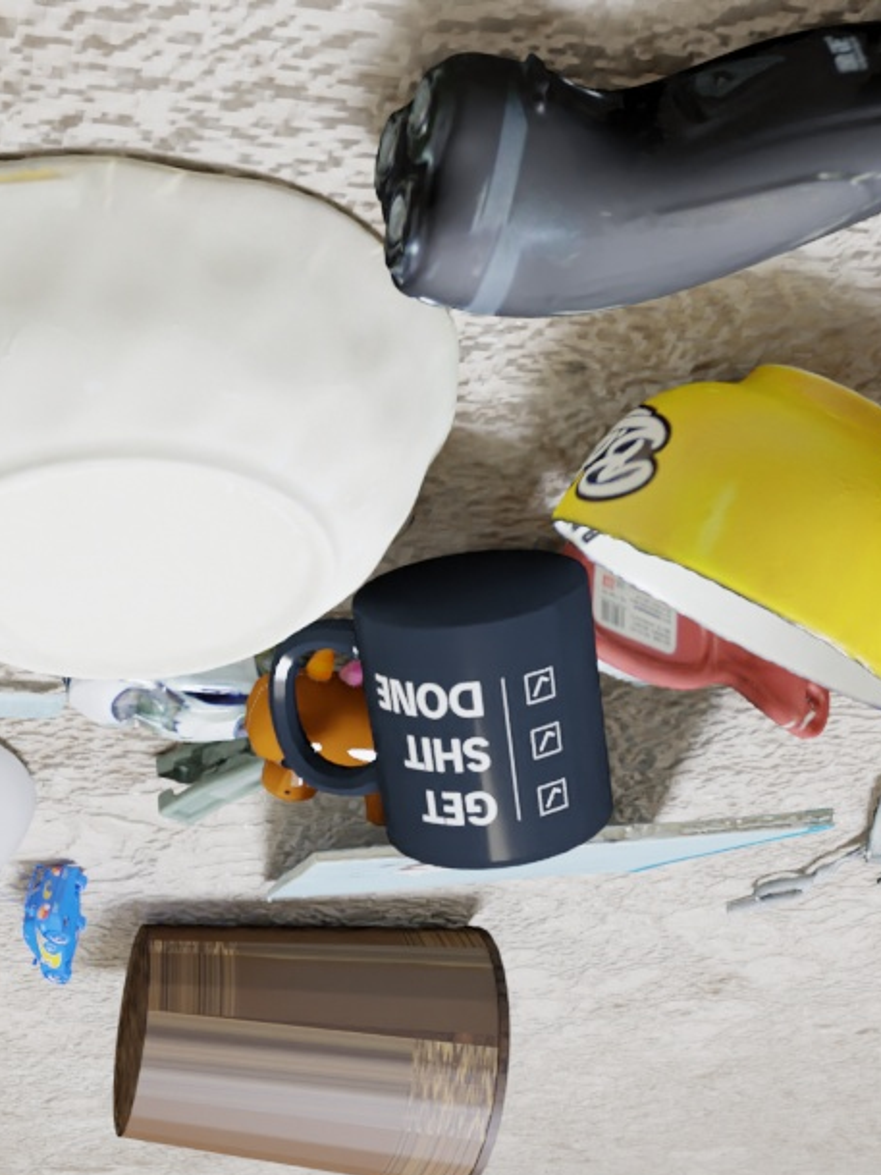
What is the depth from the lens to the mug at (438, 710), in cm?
54.3
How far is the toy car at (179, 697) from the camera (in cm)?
61.7
